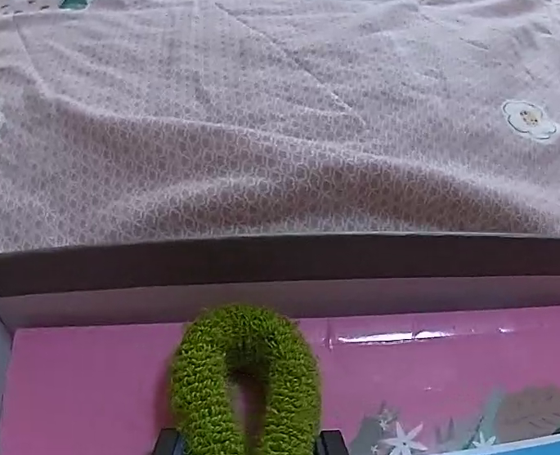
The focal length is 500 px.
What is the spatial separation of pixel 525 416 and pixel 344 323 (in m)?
0.064

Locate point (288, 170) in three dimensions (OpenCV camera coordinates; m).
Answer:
(0.003, -0.020, 0.179)

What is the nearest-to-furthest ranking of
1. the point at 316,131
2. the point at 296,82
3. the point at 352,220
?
1. the point at 352,220
2. the point at 316,131
3. the point at 296,82

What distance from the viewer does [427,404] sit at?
0.135 m

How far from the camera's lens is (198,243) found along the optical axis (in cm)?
13.4

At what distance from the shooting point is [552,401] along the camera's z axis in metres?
0.138

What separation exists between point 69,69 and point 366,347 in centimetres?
19.2

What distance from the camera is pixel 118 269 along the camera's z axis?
13.3cm

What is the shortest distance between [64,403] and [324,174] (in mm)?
114

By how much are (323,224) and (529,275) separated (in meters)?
0.073

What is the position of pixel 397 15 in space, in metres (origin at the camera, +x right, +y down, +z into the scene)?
(0.077, -0.141, 0.305)

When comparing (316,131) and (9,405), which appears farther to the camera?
(316,131)

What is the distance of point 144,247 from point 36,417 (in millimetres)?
56

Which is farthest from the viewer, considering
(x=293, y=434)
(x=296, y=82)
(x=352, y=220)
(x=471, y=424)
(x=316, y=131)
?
(x=296, y=82)

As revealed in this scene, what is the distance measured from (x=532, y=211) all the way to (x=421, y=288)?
2.94 inches

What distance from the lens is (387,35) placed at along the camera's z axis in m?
0.277

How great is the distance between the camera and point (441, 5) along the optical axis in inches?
13.21

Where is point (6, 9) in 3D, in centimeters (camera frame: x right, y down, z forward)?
(-18.0, -15.8, 28.7)

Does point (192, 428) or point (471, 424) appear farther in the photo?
point (471, 424)

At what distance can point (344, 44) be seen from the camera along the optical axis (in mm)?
262

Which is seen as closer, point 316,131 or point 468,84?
point 316,131

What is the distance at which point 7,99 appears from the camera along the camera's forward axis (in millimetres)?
209

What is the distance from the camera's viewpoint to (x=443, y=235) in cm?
14.5
